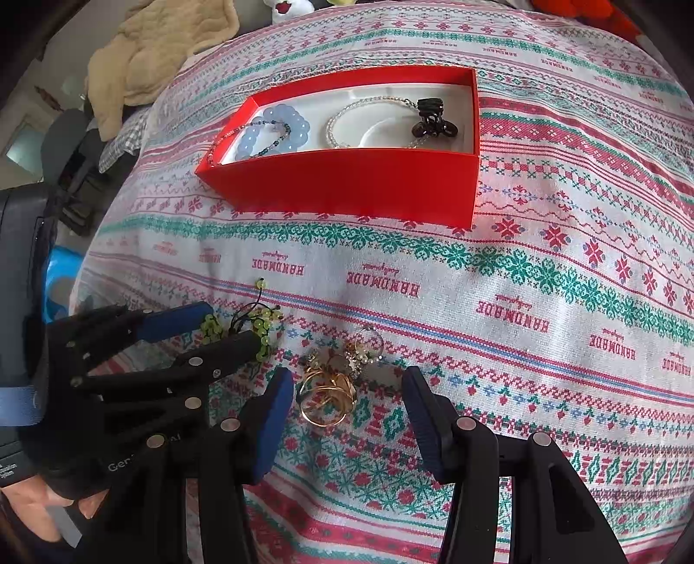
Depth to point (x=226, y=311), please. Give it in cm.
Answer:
17.0 cm
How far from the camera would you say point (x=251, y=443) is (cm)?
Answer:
6.7 cm
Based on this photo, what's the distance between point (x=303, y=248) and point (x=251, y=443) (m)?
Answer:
0.117 m
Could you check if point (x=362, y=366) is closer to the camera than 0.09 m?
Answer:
no
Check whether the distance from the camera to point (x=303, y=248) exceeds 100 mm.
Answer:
yes
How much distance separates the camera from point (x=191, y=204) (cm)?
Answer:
20.9 cm
